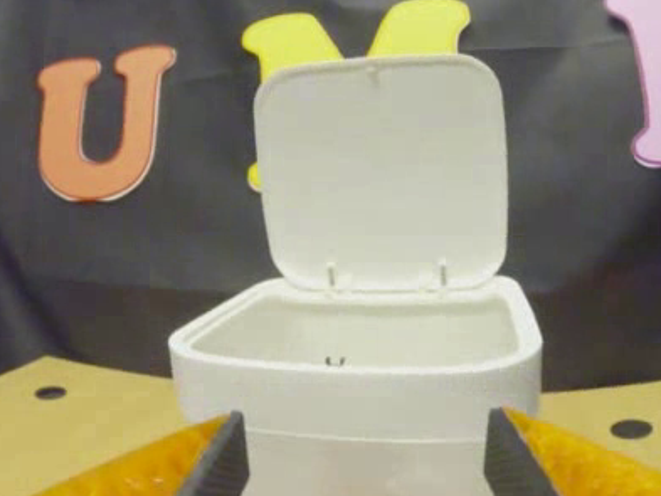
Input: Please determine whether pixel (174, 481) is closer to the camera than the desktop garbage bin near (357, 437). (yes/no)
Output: Yes
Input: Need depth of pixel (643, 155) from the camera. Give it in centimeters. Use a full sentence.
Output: The estimated depth of pixel (643, 155) from the camera is 61.2 centimeters.
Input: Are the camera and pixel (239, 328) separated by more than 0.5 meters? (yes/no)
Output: No
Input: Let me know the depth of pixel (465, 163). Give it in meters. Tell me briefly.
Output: The distance from the camera to pixel (465, 163) is 0.385 meters.
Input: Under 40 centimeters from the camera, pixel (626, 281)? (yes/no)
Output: No
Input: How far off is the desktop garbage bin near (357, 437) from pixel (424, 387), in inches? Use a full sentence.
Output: The vector from pixel (424, 387) to the desktop garbage bin near (357, 437) has a length of 1.9 inches.
